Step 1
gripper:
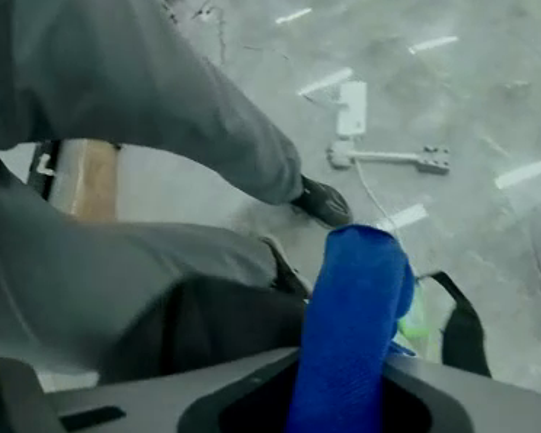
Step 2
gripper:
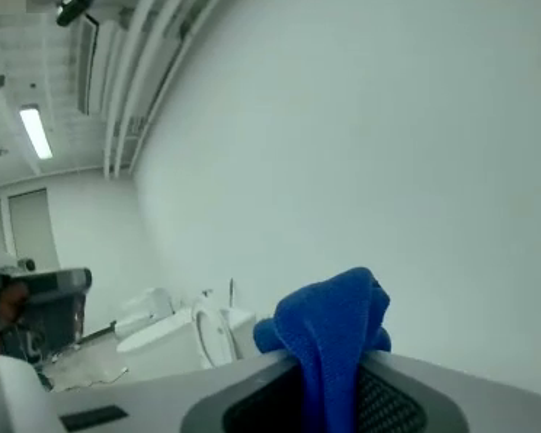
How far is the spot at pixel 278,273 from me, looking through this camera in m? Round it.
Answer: The range from the camera to the spot at pixel 278,273 is 1.17 m.
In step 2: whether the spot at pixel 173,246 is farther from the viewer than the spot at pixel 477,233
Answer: Yep.
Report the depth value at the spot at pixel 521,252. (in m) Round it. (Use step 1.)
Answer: The depth of the spot at pixel 521,252 is 0.37 m.
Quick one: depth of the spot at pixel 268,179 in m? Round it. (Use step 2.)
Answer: Seen from the camera, the spot at pixel 268,179 lies at a depth of 1.13 m.
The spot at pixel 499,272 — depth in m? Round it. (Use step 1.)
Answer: The spot at pixel 499,272 sits 0.39 m from the camera.
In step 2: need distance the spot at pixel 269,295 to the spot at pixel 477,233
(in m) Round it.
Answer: Between the spot at pixel 269,295 and the spot at pixel 477,233, the distance is 1.10 m.
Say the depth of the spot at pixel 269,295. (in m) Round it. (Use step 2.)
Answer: The spot at pixel 269,295 has a depth from the camera of 1.27 m.
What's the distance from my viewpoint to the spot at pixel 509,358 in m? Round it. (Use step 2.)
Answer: Looking through the camera, the spot at pixel 509,358 is about 0.34 m away.
